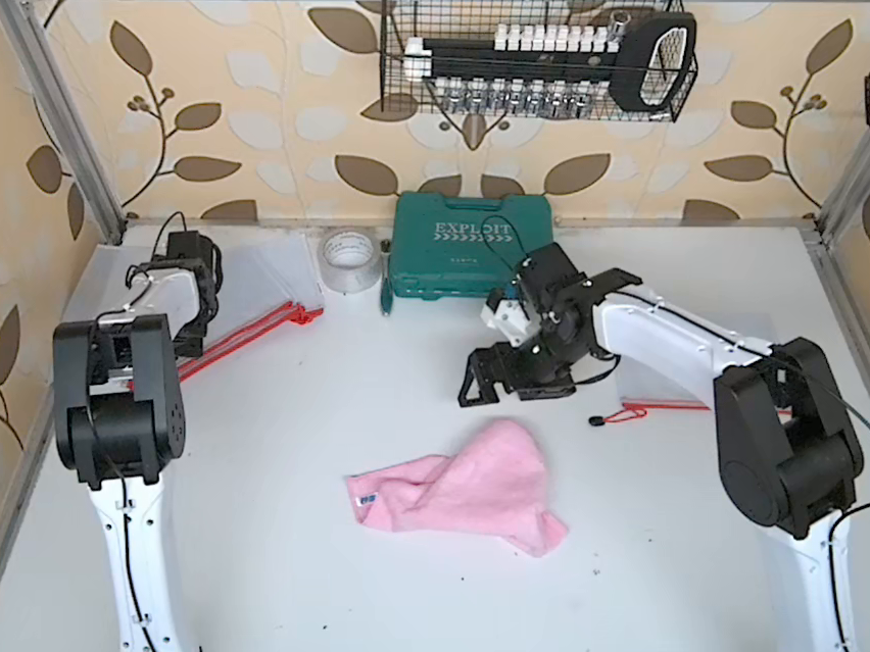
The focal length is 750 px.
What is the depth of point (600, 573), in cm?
87.6
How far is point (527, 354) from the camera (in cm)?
87.8
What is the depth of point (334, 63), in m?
1.032
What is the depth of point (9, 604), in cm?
88.4
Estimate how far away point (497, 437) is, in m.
0.939
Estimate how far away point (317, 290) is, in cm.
113.7
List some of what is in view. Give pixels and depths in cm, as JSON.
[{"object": "clear tape roll", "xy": [349, 260], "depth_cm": 117.8}, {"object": "black socket holder rail", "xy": [544, 68], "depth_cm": 85.7}]
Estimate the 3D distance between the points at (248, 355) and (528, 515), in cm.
45.5
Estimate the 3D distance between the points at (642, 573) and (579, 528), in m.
0.087
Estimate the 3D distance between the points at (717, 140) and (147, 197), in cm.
90.4
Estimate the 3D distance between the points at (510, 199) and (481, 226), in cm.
8.2
